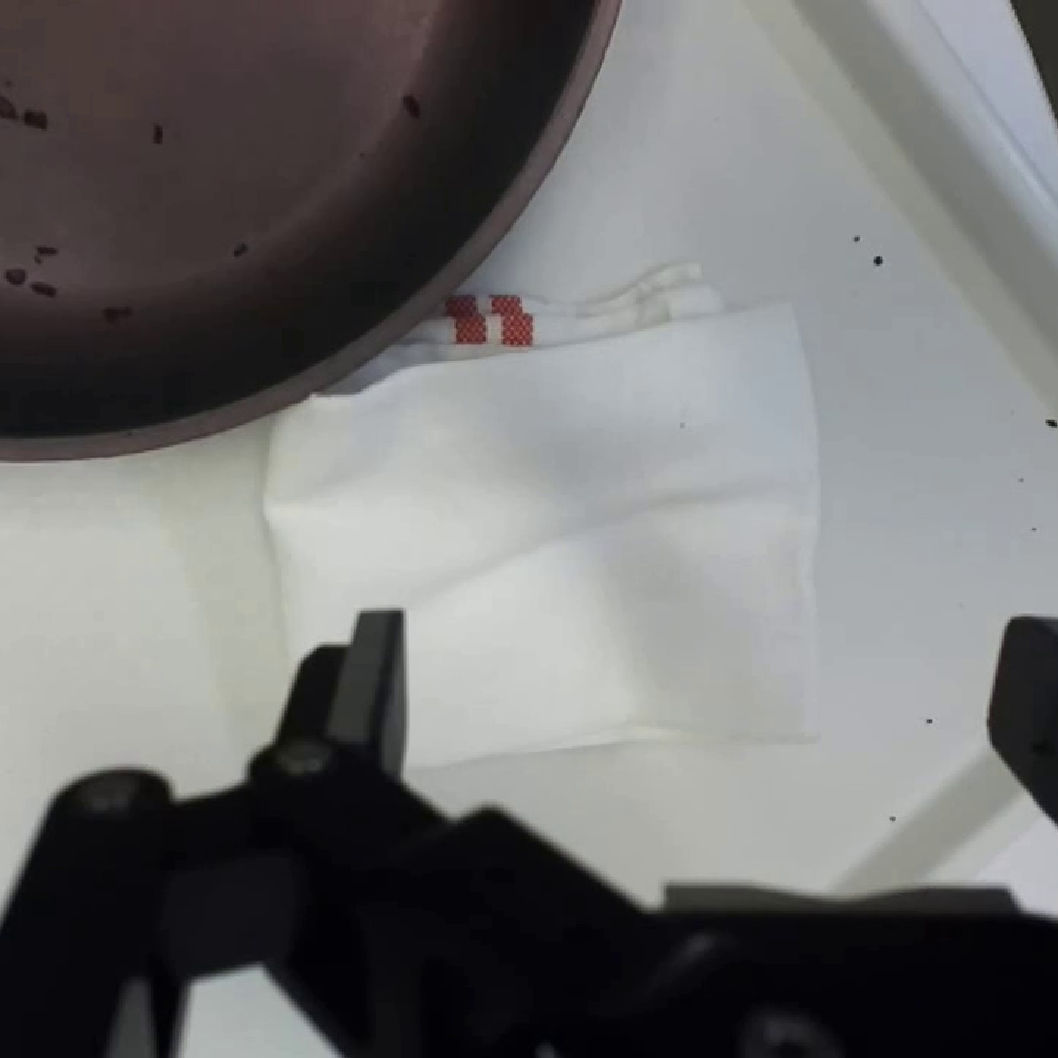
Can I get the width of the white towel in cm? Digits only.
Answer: 17.9
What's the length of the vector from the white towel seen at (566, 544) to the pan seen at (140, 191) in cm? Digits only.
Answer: 17.1
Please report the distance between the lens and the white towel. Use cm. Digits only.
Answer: 35.4
